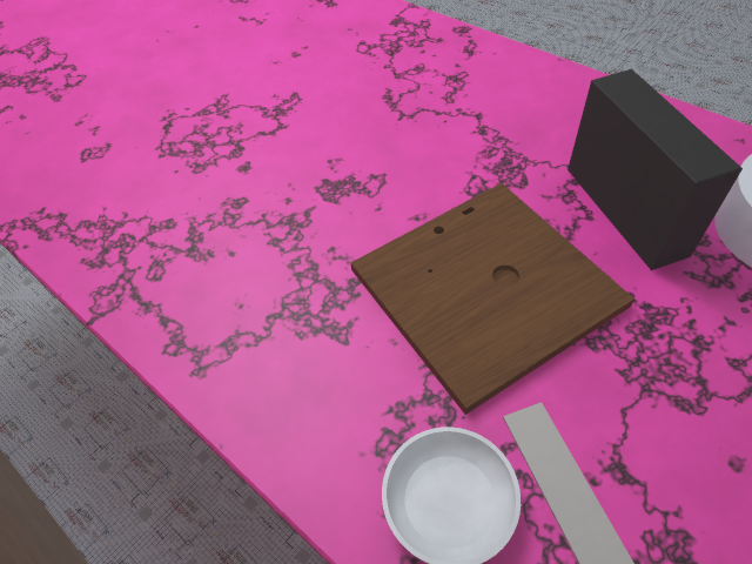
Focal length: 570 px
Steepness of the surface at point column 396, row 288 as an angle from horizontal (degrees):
0°
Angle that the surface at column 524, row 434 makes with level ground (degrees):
0°
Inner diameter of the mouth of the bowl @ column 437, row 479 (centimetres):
8 cm
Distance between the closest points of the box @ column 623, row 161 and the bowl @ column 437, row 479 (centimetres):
22 cm
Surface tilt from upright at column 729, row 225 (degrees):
0°
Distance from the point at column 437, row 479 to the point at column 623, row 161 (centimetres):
29 cm
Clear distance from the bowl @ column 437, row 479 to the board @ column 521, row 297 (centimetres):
2 cm
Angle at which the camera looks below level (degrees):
53°
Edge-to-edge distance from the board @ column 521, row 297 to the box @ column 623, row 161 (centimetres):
4 cm
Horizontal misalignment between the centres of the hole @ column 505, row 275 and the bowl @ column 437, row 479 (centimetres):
19 cm
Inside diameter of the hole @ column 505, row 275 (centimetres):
2 cm
